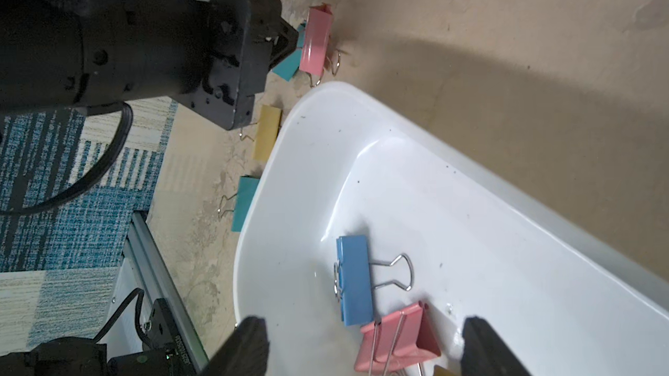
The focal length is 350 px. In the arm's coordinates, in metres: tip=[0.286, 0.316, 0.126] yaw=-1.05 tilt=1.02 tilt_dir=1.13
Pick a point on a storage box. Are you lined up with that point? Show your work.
Storage box: at (574, 319)
Where the gripper would land, going straight down: (520, 305)
Offset right in the image: about 0.024 m
Offset up in the image: about -0.003 m
Image right, in the arm's axes = (cos(yaw), sin(yaw)) = (cos(-1.05), sin(-1.05)) = (0.498, -0.867)
Image up, in the arm's axes = (-sin(yaw), cos(yaw)) = (0.867, 0.498)
Move = offset right * image right + offset up * image up = 0.024 * (0.498, -0.867) + (-0.003) * (0.867, 0.498) = (0.009, -0.022) m
Goal = tip + move = (0.286, 0.316) + (0.009, -0.022) = (0.295, 0.294) m
Length of the move = sqrt(0.009^2 + (-0.022)^2) = 0.024 m
Lined up (within 0.02 m)? 0.024 >= 0.02, so no
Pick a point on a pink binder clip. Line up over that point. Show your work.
Pink binder clip: at (318, 40)
Where the gripper would land, going straight down: (520, 305)
Offset right in the image: about -0.131 m
Offset up in the image: about 0.181 m
Image right, in the arm's axes = (cos(yaw), sin(yaw)) = (cos(-1.05), sin(-1.05)) = (0.498, -0.867)
Image up, in the arm's axes = (-sin(yaw), cos(yaw)) = (0.867, 0.498)
Move = offset right * image right + offset up * image up = -0.131 * (0.498, -0.867) + 0.181 * (0.867, 0.498) = (0.092, 0.204) m
Goal = tip + move = (0.286, 0.316) + (0.092, 0.204) = (0.378, 0.520) m
Length of the move = sqrt(0.092^2 + 0.204^2) = 0.224 m
Lined up before moving (within 0.02 m)? 0.224 >= 0.02, so no
